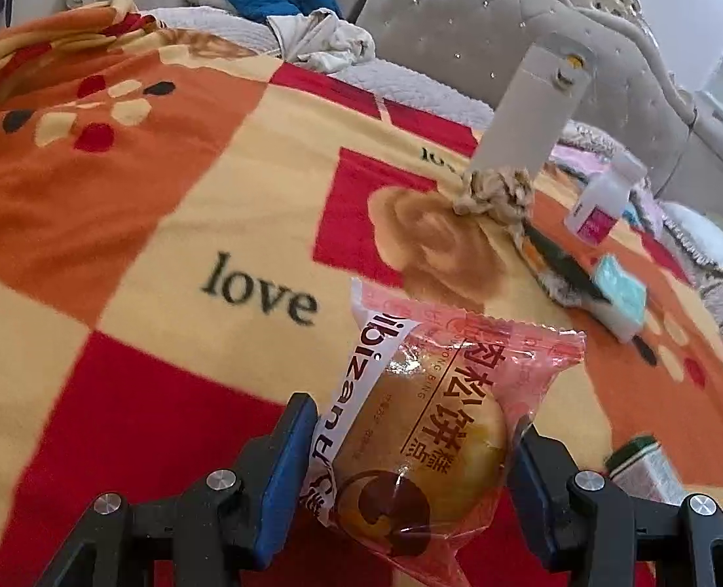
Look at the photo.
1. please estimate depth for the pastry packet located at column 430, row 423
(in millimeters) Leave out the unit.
95
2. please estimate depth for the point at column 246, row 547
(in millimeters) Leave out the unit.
64
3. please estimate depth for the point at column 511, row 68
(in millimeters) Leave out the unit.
1264
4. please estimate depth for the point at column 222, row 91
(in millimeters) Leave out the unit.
328
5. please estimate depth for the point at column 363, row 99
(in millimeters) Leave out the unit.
452
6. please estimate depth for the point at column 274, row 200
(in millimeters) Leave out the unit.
233
